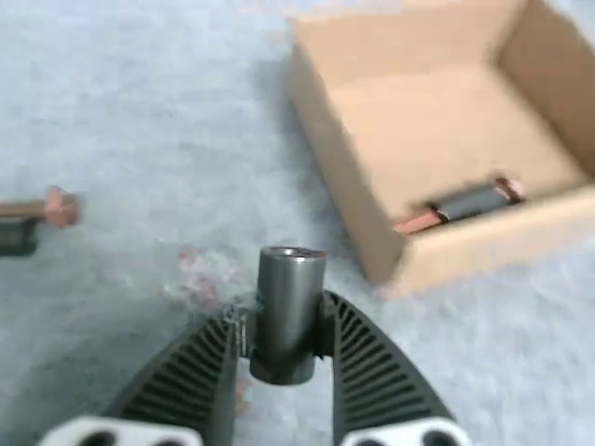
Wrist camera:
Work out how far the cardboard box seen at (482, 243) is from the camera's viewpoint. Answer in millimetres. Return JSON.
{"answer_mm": 165}

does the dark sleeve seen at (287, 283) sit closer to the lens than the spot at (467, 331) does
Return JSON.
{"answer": true}

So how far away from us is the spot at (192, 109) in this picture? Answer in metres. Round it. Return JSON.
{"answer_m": 0.25}

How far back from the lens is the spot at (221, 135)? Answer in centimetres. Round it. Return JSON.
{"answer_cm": 24}

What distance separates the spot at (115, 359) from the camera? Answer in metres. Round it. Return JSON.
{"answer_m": 0.17}

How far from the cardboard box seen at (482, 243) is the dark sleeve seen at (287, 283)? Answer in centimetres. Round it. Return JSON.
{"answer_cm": 9}

